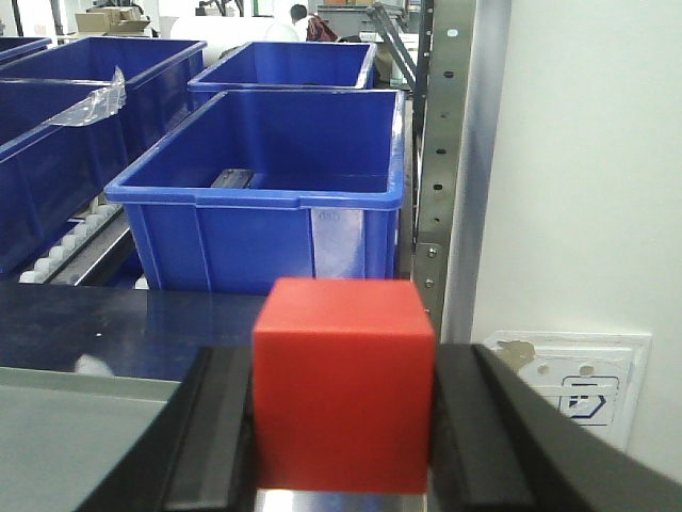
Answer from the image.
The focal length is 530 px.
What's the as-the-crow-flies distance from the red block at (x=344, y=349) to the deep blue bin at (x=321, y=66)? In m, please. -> ~1.400 metres
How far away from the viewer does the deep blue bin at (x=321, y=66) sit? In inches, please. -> ~55.3 inches
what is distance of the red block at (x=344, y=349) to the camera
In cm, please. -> ~8.9 centimetres
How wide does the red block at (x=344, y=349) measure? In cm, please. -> ~3.1 centimetres
